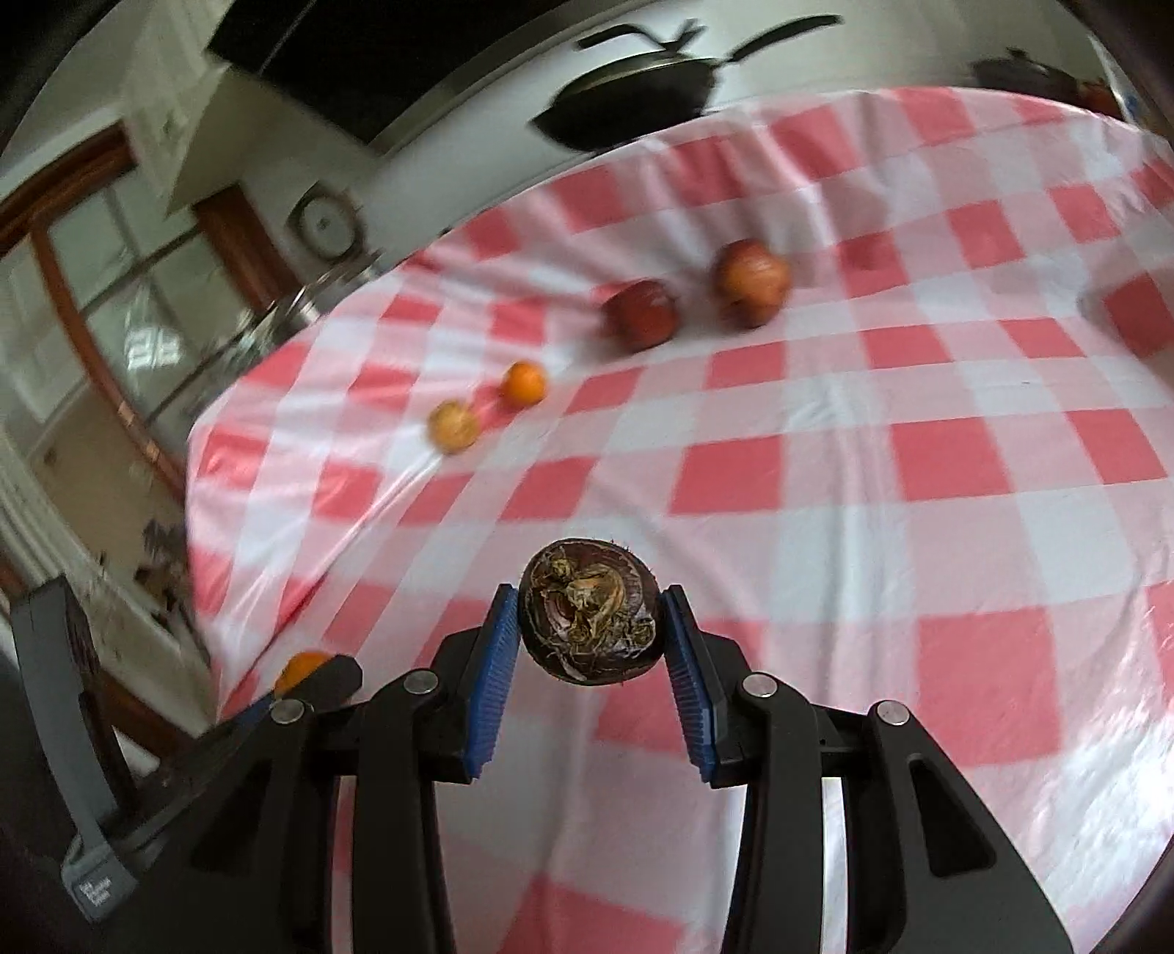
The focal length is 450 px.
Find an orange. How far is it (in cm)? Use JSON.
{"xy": [523, 385], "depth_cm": 36.9}
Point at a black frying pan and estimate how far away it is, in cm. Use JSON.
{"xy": [646, 107], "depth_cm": 43.9}
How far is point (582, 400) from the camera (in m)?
0.35
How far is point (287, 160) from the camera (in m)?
0.91
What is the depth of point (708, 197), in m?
0.30
